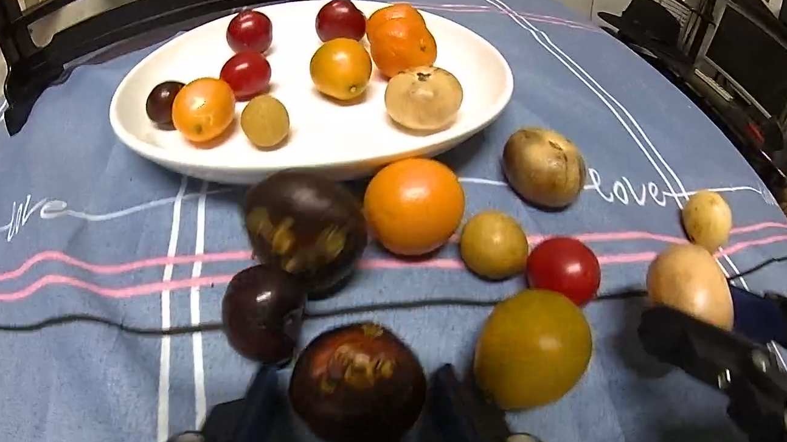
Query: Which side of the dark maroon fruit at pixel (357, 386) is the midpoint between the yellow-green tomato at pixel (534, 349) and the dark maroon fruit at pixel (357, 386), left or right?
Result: right
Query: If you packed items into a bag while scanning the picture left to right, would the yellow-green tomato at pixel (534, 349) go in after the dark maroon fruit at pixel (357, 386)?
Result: yes
